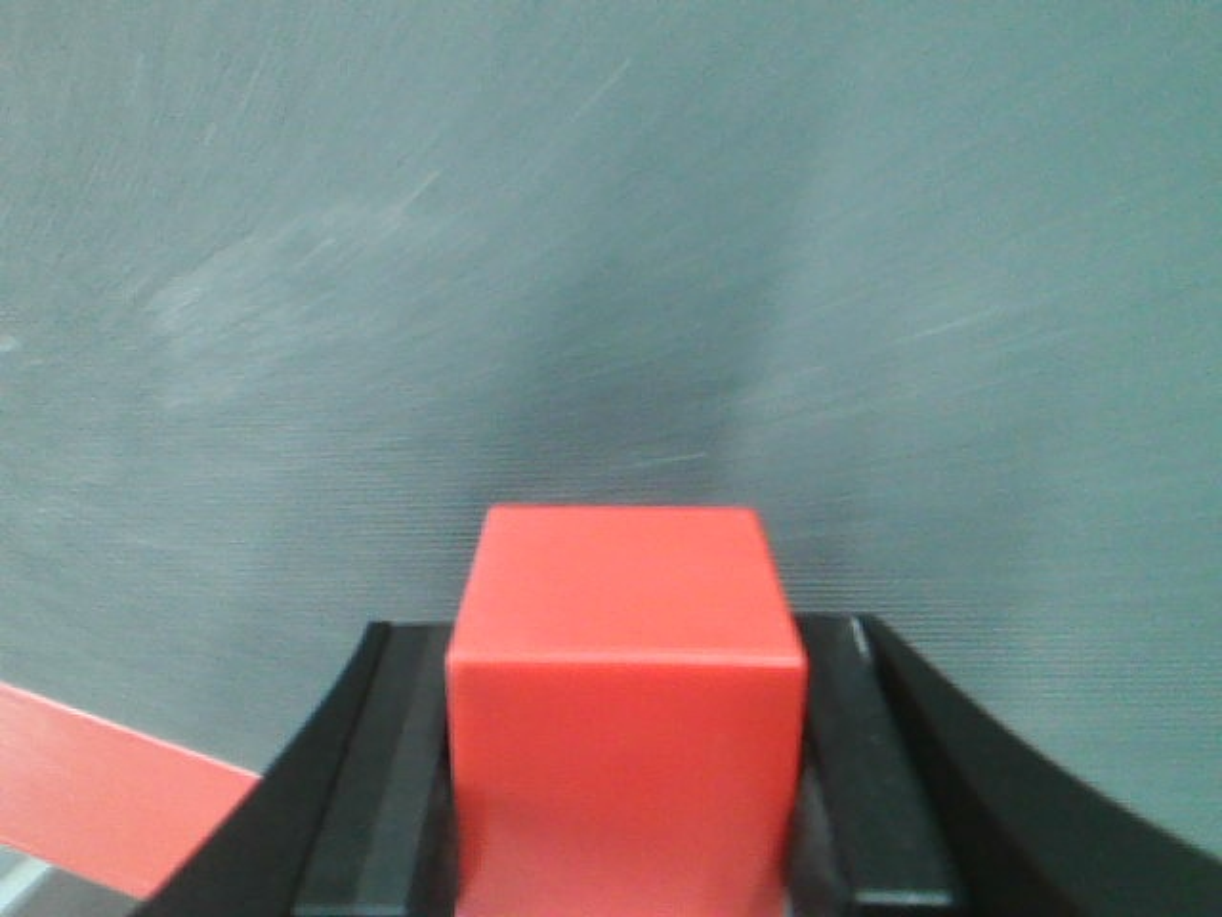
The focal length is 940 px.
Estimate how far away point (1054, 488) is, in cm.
20.8
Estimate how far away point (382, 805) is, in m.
0.081
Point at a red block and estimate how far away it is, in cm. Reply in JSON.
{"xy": [625, 660], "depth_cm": 8.7}
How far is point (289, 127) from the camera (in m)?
0.238
